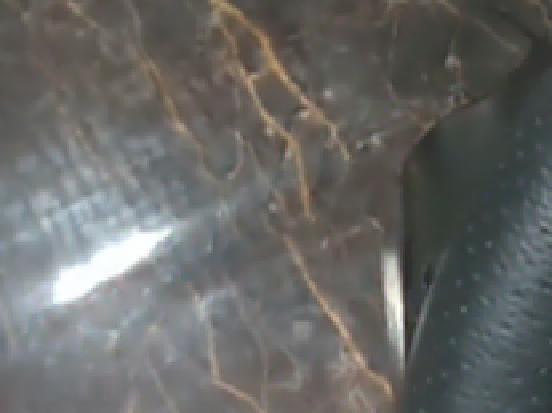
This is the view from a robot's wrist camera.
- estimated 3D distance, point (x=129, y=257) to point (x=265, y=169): 6 centimetres
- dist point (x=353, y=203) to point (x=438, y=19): 9 centimetres
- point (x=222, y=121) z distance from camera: 49 centimetres
